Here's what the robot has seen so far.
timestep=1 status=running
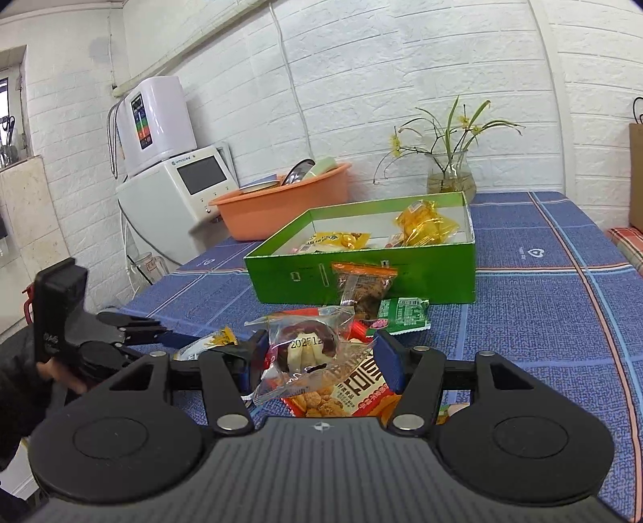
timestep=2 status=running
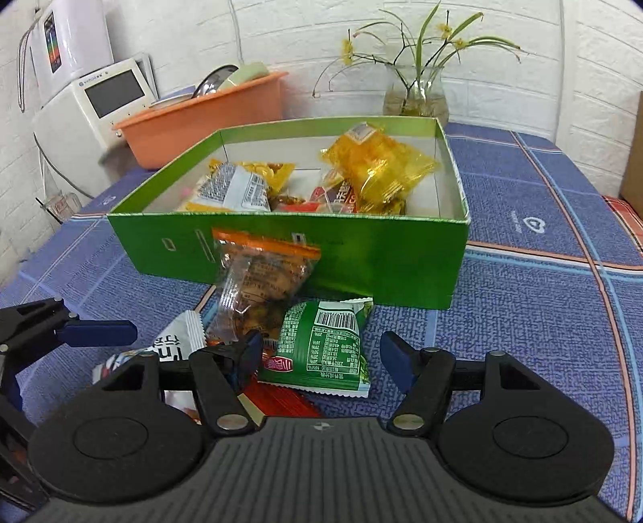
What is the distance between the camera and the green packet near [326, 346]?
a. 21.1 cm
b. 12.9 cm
b
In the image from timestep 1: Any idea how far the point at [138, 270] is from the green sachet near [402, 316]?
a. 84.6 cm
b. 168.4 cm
a
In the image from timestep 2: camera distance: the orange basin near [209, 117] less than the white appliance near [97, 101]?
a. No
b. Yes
b
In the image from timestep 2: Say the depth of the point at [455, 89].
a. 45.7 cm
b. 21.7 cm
a
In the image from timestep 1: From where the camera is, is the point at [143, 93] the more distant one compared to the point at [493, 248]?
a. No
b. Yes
b
